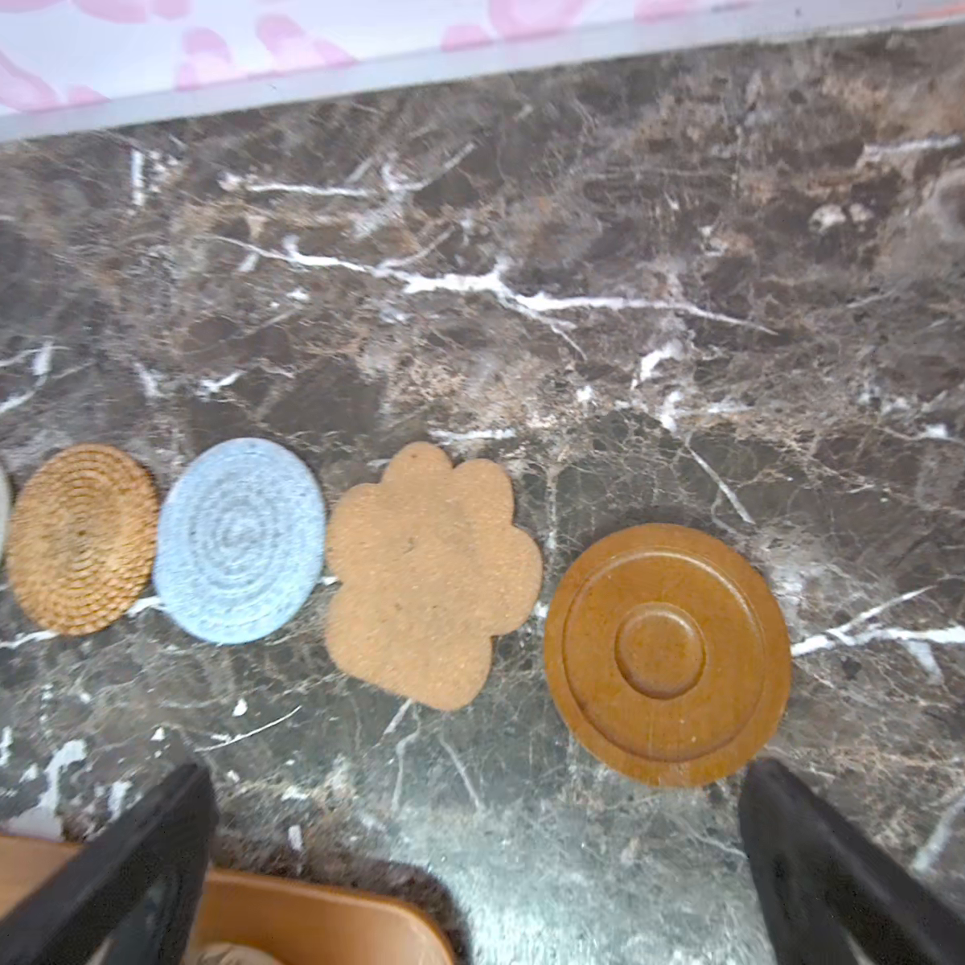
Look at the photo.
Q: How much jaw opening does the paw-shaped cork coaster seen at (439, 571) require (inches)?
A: 4.5 inches
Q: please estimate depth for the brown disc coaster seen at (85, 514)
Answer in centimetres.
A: 32.7 centimetres
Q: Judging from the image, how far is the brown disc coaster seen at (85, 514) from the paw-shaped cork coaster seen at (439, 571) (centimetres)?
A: 22.4 centimetres
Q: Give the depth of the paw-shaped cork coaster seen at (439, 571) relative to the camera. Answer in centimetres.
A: 27.9 centimetres
